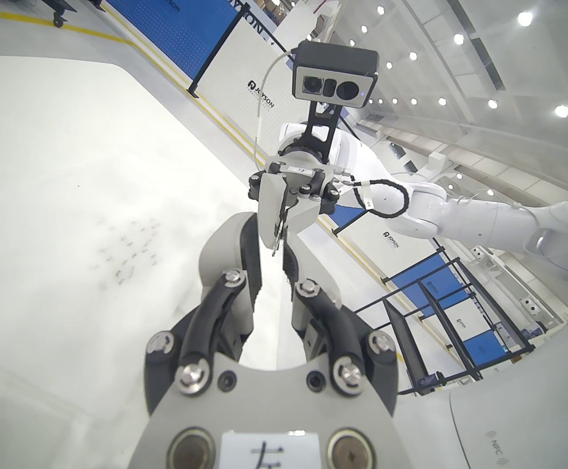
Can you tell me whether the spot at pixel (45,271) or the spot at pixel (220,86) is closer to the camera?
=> the spot at pixel (45,271)
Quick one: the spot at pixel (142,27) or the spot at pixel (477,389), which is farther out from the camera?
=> the spot at pixel (142,27)
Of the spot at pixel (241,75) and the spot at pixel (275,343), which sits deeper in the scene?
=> the spot at pixel (241,75)
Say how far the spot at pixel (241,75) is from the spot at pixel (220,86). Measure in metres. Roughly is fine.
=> 0.3 m
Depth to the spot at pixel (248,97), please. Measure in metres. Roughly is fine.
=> 2.6 m
